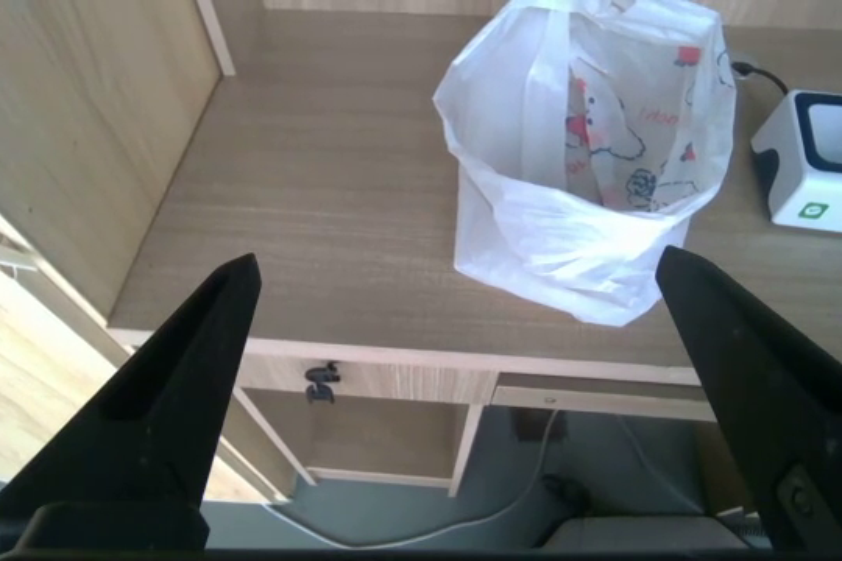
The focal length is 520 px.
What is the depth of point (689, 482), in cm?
97.4
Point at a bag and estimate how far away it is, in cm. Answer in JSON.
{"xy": [583, 98], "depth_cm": 50.6}
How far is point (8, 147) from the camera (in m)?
0.30
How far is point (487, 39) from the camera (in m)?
0.48
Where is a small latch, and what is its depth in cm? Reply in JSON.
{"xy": [323, 374], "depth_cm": 42.3}
